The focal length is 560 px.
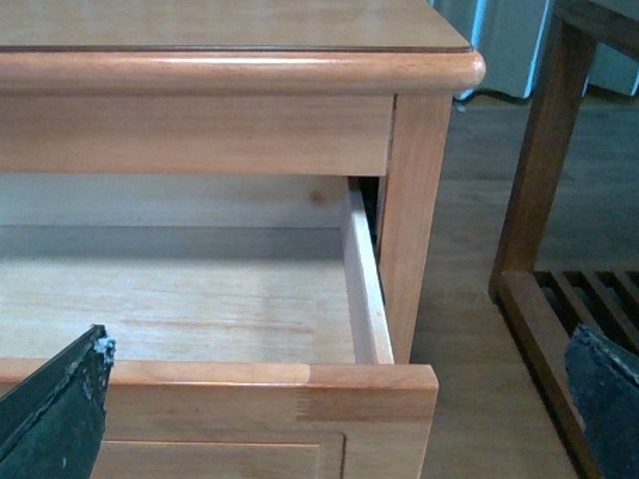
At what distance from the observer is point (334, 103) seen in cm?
36.4

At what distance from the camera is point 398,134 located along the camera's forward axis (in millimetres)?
380

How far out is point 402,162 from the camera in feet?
1.29

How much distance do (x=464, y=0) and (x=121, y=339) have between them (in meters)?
1.44

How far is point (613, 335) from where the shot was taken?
80.1 cm

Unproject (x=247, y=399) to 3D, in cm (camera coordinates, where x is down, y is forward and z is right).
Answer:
(7.1, 24.8, -3.2)

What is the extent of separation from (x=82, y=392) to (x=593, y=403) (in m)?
0.08

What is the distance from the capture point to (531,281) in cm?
87.7

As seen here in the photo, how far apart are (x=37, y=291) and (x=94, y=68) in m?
0.21

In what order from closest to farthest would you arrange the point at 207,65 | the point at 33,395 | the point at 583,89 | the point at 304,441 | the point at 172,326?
the point at 33,395, the point at 304,441, the point at 207,65, the point at 172,326, the point at 583,89

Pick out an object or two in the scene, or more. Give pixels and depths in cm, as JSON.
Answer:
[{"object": "pulled-out drawer", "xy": [183, 374], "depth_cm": 24.6}, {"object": "darker side table", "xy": [618, 25], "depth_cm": 56.3}]

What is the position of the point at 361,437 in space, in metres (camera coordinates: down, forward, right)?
(0.091, 0.264, 0.019)

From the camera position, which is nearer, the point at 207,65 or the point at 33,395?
the point at 33,395

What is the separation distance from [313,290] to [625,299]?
60.8 centimetres

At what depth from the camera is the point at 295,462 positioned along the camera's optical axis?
27.3 cm

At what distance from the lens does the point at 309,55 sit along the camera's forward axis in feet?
1.12

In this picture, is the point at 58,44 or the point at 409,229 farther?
the point at 409,229

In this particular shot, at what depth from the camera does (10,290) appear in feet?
1.47
